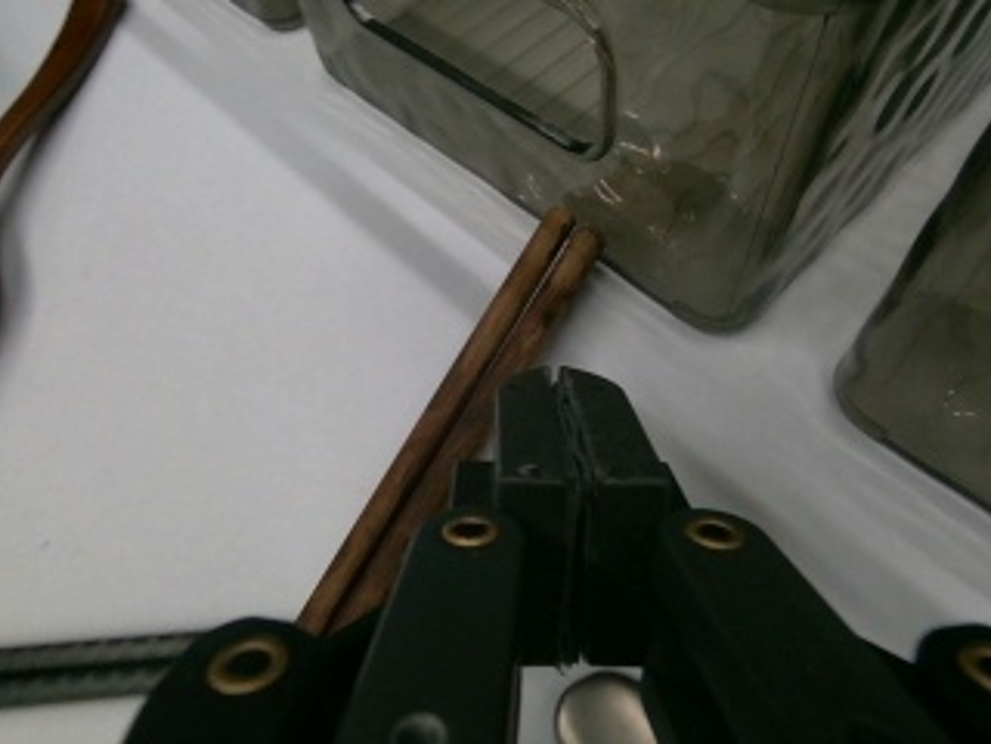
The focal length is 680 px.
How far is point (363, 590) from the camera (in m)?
0.10
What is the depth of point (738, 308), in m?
0.14
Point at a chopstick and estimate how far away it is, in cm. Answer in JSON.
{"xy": [555, 258], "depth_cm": 14.6}
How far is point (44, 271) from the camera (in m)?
0.18
